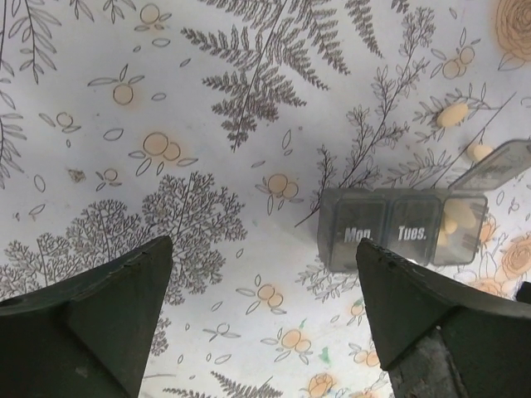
Question: Find the left/right offset of the pill organizer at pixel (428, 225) relative to the tips of the gripper. [centimetres]
Answer: right 8.2 cm

Question: what is distance of the lid at pixel (509, 159) to the camera
[centimetres]
Answer: 13.4 cm

Question: how far left-right is the lid at pixel (509, 159) relative to the hand
[centimetres]
Answer: right 10.4 cm

Question: What advance is still needed to bring the fingertips level with the pill organizer? [centimetres]
Answer: 1.3 cm

